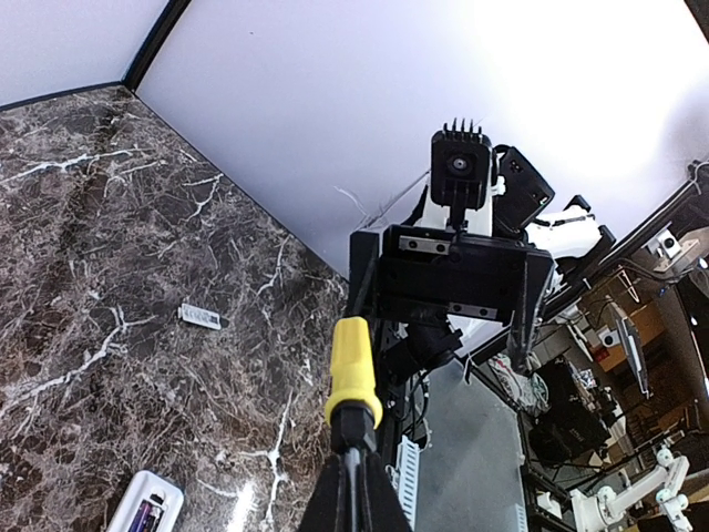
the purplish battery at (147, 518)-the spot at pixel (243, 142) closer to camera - The purplish battery at (147, 518)
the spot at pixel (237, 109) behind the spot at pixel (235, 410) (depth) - 0.294 m
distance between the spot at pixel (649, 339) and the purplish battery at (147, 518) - 5.178 m
